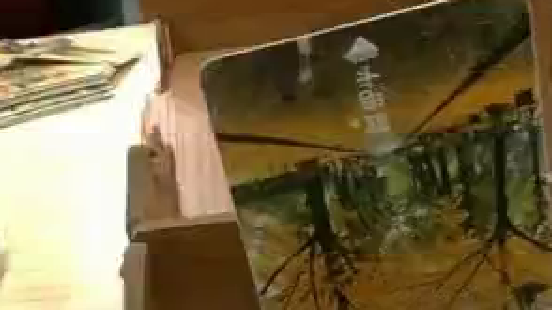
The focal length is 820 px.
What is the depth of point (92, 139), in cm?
42.8
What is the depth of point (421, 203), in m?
0.142
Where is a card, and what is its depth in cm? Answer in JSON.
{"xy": [378, 111], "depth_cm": 13.5}
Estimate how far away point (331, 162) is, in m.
0.139
